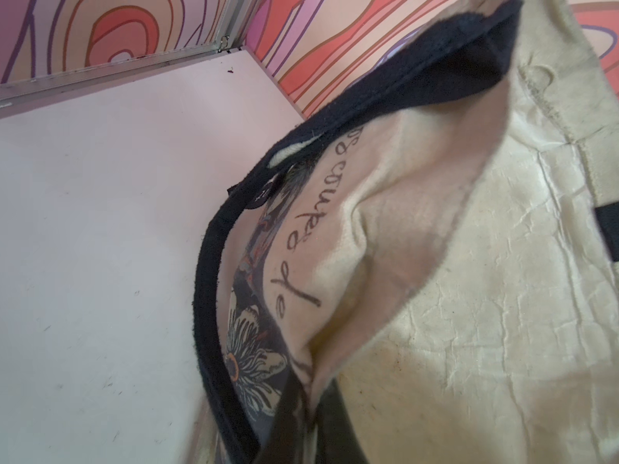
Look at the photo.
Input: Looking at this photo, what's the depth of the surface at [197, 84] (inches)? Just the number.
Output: 13.1
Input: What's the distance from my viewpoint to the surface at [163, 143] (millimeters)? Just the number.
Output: 275
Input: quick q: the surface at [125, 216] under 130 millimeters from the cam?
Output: nope
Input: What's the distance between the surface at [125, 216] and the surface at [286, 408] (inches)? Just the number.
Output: 9.0
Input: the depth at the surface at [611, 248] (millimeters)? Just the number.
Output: 187
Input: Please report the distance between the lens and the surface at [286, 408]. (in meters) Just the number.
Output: 0.073
